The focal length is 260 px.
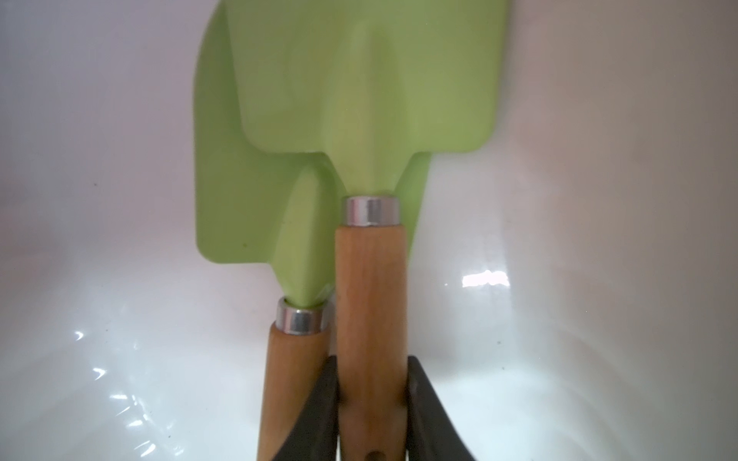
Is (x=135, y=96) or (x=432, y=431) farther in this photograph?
(x=135, y=96)

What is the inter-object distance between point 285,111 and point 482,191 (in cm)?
6.4

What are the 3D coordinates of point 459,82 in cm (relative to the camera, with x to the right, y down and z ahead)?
(2.5, -3.7, 7.1)

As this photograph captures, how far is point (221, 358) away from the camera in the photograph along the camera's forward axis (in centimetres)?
11.8

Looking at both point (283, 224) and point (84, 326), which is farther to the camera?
point (84, 326)

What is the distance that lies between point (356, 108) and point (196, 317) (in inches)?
4.30

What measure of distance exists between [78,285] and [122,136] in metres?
0.074

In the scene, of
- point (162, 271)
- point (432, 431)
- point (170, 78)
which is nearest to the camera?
point (432, 431)

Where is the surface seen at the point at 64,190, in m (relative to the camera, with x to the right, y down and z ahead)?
(-0.127, -0.014, 0.107)

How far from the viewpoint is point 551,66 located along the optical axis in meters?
0.070

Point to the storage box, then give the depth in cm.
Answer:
(599, 199), 7.5 cm

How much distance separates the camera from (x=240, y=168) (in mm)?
86

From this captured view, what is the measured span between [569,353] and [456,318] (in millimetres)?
39

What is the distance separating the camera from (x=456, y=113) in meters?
0.073

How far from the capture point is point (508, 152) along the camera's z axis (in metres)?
0.077

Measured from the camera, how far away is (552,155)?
75mm

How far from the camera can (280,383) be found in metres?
0.087

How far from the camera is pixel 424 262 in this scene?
0.304 feet

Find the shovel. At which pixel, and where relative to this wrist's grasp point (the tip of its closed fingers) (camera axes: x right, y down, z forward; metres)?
(371, 99), offset (0.000, -0.083, -0.026)
